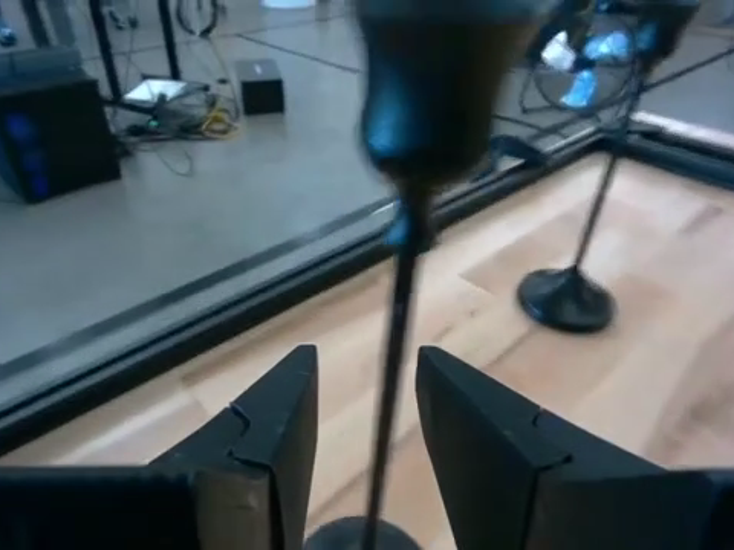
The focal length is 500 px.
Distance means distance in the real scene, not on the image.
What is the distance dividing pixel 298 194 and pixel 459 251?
6.406 ft

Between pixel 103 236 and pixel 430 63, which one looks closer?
pixel 430 63

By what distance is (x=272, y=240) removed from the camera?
2004 millimetres

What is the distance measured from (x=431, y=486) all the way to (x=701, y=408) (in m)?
0.178

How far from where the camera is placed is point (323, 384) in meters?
0.313

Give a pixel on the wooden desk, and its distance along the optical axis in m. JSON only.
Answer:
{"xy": [733, 352], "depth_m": 0.355}

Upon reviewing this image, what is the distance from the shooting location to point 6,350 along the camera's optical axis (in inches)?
56.96

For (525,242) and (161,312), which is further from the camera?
(161,312)

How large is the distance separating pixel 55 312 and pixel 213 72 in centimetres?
228.5

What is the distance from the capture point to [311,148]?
8.940ft

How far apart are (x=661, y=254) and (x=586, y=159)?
0.199m

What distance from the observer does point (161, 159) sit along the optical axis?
101.37 inches

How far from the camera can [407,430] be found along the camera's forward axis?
11.38 inches

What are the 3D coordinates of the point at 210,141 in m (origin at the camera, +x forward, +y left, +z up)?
(2.783, 0.902, 0.767)

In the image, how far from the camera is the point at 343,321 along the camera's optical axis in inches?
14.25

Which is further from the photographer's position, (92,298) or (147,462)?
(92,298)

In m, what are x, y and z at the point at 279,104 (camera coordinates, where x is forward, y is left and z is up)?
(3.121, 0.563, 1.081)

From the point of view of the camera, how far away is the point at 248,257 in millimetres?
1893
